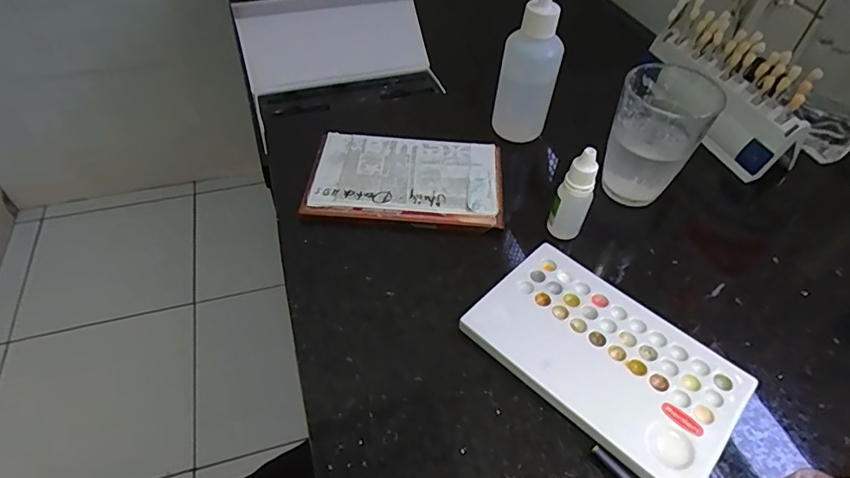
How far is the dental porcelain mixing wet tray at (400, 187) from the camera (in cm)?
39.7
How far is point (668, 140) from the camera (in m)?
0.349
